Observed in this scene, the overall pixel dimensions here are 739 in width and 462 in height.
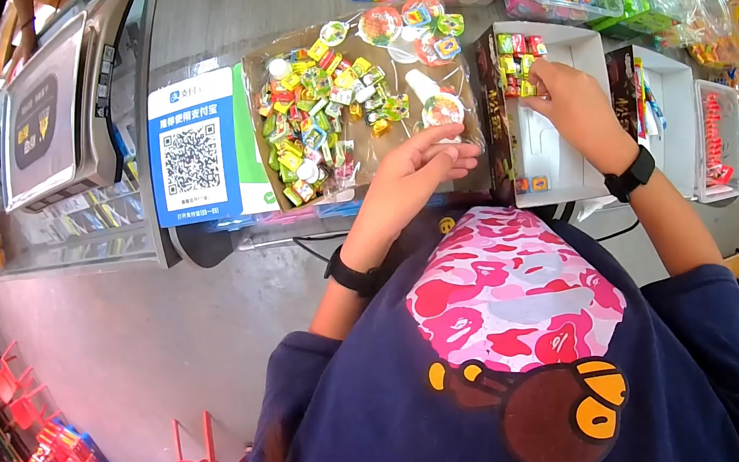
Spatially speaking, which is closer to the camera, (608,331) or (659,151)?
(608,331)

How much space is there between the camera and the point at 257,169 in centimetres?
40.0

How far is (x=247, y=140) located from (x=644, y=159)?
0.455 meters

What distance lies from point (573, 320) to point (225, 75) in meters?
0.459

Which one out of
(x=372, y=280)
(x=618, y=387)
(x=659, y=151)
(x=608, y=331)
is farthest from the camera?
(x=659, y=151)

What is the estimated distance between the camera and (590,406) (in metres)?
0.123

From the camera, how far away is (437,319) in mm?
202

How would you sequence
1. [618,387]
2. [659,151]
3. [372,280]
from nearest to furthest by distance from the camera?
[618,387] → [372,280] → [659,151]

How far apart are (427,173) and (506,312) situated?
144 mm

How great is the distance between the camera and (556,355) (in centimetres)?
15.7

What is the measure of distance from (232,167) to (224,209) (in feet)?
0.186

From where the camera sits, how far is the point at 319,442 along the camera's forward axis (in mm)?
179

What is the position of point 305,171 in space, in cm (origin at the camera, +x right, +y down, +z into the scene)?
(-7.5, -6.8, 36.8)

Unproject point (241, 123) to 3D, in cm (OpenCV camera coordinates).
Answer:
(-16.9, -13.7, 38.4)

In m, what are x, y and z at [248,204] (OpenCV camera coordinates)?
(-0.160, -0.035, 0.411)

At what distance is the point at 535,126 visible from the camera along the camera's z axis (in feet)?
1.226

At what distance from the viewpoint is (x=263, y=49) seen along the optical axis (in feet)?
1.063

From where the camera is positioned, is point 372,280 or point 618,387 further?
point 372,280

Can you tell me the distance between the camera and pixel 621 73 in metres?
0.308

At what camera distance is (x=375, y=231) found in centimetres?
28.8

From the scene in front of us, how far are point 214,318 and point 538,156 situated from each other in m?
1.453

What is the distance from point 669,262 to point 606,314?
0.186 m

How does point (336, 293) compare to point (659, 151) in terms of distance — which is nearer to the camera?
point (336, 293)
